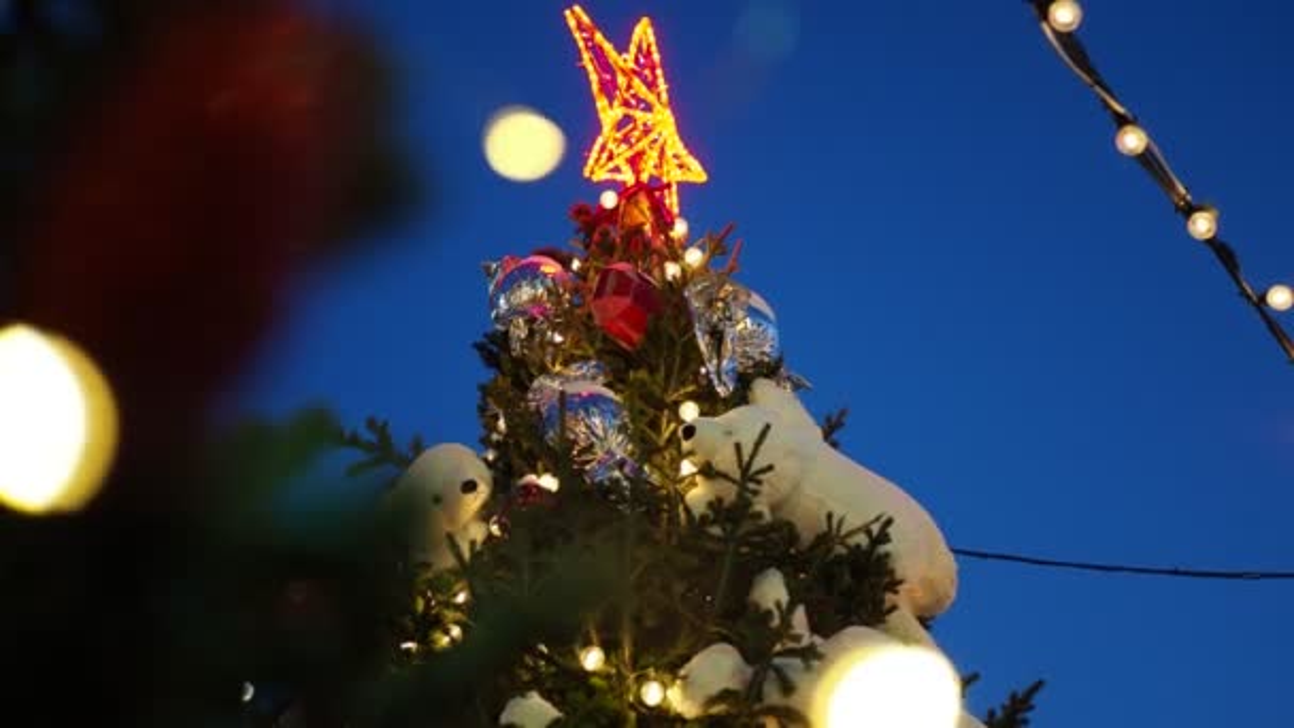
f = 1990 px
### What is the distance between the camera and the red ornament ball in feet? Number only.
12.0

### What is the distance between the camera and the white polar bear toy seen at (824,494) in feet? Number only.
10.9

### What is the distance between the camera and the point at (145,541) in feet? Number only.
5.6

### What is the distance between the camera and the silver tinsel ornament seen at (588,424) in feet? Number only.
11.4

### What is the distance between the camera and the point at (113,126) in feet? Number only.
5.6

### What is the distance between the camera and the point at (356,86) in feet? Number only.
5.7

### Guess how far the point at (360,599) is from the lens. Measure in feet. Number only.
5.7

